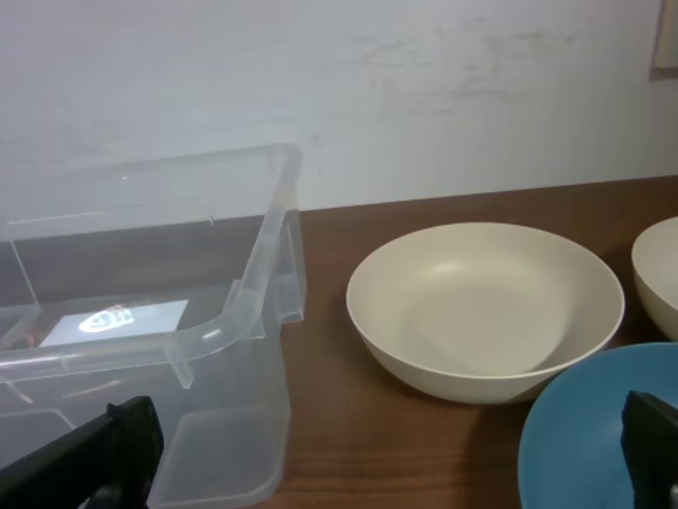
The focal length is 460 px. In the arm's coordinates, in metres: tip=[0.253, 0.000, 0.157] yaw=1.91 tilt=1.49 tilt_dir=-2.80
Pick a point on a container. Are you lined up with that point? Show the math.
Container: at (119, 273)
Where the gripper would land if lowered vertically: below the image
Offset right in the image ~ -0.279 m
Offset up in the image ~ 0.322 m
Image right, in the arm's axes = (cos(yaw), sin(yaw)) = (cos(1.91), sin(1.91)) = (-0.333, 0.943)
Image up, in the arm's axes = (-sin(yaw), cos(yaw)) = (-0.943, -0.333)
Move = offset right * image right + offset up * image up = -0.279 * (-0.333, 0.943) + 0.322 * (-0.943, -0.333) = (-0.211, -0.370) m
Goal = tip + move = (0.253, 0.000) + (-0.211, -0.370) = (0.042, -0.370) m
Length of the move = sqrt((-0.211)**2 + (-0.370)**2) = 0.426 m
Lined up (within 0.02 m)? 0.426 >= 0.02, so no
